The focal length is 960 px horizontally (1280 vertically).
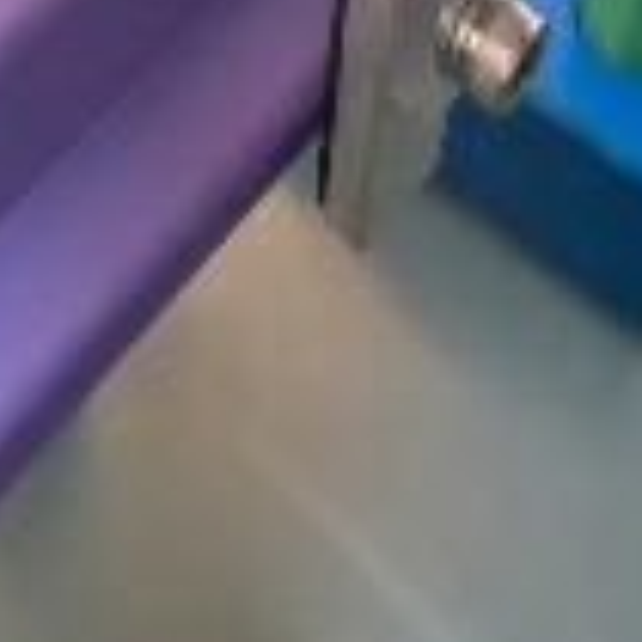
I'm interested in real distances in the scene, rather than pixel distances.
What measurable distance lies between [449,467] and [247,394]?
0.211 feet

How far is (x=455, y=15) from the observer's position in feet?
0.392

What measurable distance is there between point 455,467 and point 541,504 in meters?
0.026

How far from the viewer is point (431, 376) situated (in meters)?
0.315

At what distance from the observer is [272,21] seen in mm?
138

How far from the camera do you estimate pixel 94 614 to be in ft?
0.882

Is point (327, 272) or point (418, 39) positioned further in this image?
point (327, 272)

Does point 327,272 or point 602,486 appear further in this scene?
point 327,272

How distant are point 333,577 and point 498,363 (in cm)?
8.0

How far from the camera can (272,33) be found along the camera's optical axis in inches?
5.37

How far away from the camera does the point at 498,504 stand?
295 millimetres

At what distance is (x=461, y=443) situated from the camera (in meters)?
0.304

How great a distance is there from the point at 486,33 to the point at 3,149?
0.202ft

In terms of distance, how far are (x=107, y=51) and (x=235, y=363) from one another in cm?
18.9

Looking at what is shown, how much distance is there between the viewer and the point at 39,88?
12.0 centimetres

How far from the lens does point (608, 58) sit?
0.313 metres

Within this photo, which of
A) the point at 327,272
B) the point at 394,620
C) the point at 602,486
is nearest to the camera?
the point at 394,620

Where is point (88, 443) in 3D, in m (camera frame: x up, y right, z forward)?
(-0.029, -0.073, 0.294)

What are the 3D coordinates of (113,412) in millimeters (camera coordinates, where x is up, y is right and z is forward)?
(-22, -66, 300)

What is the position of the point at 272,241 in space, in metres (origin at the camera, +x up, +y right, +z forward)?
(0.021, -0.018, 0.336)

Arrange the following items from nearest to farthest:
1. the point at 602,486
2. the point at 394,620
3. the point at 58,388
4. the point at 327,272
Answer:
the point at 58,388
the point at 394,620
the point at 602,486
the point at 327,272
